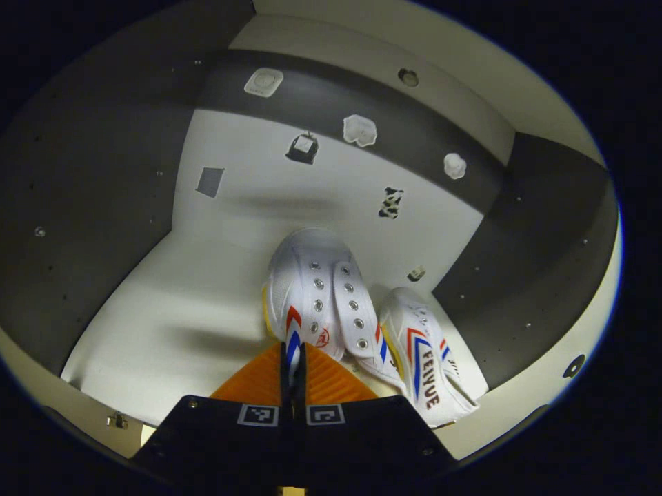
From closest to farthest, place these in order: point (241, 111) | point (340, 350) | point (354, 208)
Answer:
point (340, 350) → point (241, 111) → point (354, 208)

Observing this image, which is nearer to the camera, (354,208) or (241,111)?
(241,111)

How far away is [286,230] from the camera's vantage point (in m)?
0.292

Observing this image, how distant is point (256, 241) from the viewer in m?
0.292

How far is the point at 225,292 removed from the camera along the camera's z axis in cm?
20.2

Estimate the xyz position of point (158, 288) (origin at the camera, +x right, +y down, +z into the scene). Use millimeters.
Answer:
(-160, 45, 157)

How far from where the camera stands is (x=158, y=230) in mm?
202

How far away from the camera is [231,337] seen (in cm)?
15.9

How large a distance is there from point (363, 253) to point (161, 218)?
0.285 meters

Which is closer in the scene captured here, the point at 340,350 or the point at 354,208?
the point at 340,350

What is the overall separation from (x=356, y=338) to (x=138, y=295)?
19.1 cm

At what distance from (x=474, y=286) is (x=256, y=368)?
36.4 cm

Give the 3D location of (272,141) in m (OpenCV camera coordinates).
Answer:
(-0.063, -0.142, 0.223)

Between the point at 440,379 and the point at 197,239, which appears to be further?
the point at 197,239

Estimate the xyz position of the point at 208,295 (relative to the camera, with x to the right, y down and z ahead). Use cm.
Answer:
(-11.9, 5.3, 18.8)

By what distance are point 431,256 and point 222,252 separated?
33.5 centimetres

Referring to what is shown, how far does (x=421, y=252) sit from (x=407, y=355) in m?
0.218

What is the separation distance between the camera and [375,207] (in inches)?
11.63

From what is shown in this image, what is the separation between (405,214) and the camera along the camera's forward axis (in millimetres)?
308

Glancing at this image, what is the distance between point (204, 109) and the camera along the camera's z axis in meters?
0.180

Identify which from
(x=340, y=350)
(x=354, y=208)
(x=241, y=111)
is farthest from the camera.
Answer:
(x=354, y=208)

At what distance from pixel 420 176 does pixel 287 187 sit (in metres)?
0.183

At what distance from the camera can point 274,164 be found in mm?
240
